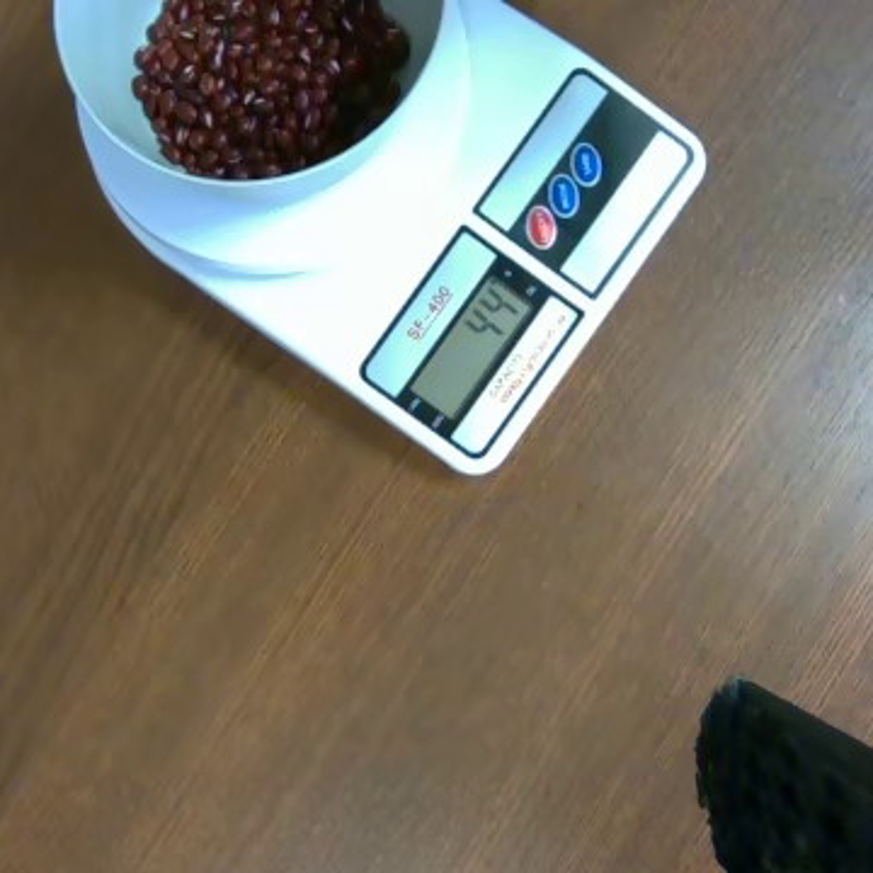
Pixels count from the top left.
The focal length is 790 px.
Q1. How far from the tips of my gripper is the scale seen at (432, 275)? (Unit: centimeters) Use a full sentence.
A1. Measured at the fingertips, my distance to the scale is 21.8 cm.

